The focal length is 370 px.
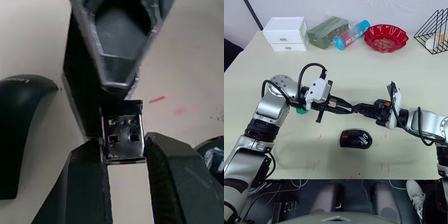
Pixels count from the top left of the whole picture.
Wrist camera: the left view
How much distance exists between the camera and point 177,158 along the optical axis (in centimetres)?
7.9

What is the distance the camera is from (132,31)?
8.7 centimetres

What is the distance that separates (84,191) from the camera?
7.2cm

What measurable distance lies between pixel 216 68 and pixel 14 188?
0.164 metres

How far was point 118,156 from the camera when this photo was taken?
0.345 ft

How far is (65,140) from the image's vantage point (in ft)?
0.869

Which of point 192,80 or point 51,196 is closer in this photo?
point 51,196

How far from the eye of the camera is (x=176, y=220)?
0.068 metres

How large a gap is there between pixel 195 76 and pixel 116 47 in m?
0.193

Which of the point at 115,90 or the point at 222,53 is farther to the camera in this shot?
the point at 222,53

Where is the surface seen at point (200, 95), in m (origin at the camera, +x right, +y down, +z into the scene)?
(0.060, -0.011, 0.257)

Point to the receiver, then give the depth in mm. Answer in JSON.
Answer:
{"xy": [120, 137], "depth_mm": 108}

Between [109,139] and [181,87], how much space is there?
0.547ft

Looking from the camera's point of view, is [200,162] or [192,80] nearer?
[200,162]

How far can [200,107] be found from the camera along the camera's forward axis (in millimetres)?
250

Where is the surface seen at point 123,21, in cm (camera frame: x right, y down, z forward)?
(0.3, -2.1, 8.7)

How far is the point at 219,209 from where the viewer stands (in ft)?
0.227

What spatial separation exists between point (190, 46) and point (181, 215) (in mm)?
237
